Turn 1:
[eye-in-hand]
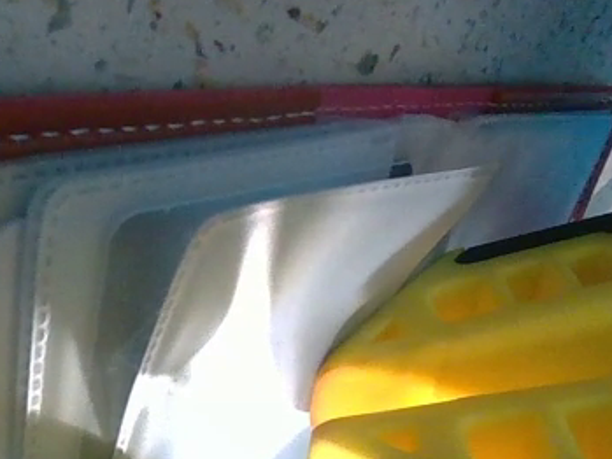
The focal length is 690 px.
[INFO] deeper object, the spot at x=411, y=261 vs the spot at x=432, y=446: The spot at x=411, y=261.
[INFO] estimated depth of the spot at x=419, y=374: 114 millimeters.
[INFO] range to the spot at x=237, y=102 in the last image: 79 millimeters.
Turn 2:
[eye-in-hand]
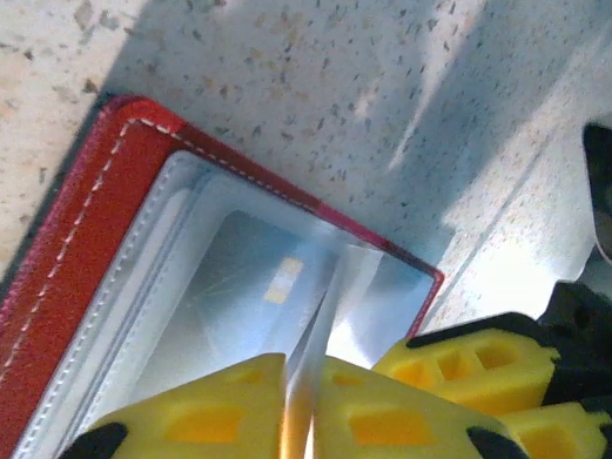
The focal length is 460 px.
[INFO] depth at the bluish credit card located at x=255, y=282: 105 millimeters.
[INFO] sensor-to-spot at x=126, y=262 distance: 78 millimeters.
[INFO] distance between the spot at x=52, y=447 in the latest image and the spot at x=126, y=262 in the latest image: 38 millimeters.
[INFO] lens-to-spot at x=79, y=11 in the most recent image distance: 60 millimeters.
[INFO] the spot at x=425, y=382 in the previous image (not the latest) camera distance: 114 millimeters.
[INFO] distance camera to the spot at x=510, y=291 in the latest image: 321 millimeters.
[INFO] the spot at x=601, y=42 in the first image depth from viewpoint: 143 millimeters.
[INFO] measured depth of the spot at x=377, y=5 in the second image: 102 millimeters.
